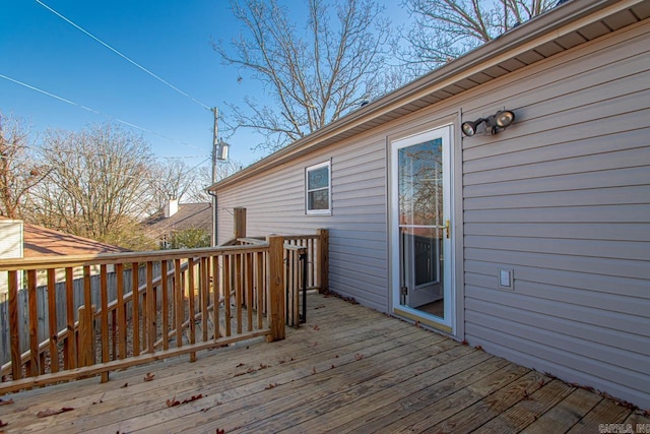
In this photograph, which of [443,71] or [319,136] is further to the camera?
[319,136]

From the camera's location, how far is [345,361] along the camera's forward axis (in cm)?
249

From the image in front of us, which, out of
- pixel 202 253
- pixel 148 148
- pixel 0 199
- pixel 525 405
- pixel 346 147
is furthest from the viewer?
pixel 148 148

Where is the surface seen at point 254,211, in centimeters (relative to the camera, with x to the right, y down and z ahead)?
(-206, -15, 853)

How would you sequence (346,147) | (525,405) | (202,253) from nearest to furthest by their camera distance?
(525,405) < (202,253) < (346,147)

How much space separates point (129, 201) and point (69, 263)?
11.4 meters

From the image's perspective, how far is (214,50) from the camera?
10.6 metres

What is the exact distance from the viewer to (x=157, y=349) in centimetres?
362

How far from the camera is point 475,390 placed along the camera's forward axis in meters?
2.04

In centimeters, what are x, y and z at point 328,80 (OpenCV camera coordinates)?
(14, -535, 1150)

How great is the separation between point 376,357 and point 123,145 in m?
13.3

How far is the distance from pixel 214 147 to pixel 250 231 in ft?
20.2

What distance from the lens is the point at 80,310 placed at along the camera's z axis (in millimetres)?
2395

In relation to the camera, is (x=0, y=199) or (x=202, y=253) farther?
(x=0, y=199)

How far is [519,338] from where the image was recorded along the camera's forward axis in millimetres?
2418

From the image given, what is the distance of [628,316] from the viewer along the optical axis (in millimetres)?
1890

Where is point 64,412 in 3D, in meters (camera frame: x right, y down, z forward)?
(-1.60, 1.20, 1.80)

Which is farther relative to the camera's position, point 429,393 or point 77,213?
point 77,213

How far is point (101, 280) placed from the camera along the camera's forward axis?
218 centimetres

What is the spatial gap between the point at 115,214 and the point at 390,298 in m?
11.8

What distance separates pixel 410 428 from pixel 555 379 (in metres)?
1.33

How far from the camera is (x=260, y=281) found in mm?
2906

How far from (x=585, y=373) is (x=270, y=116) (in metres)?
12.1
